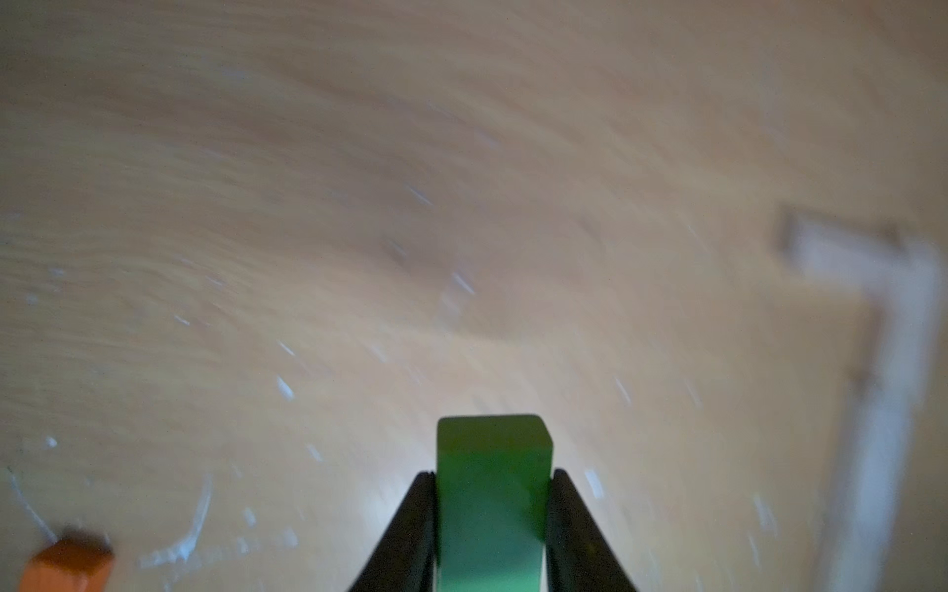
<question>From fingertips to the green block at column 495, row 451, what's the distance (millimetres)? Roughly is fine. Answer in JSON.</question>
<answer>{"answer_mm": 23}</answer>
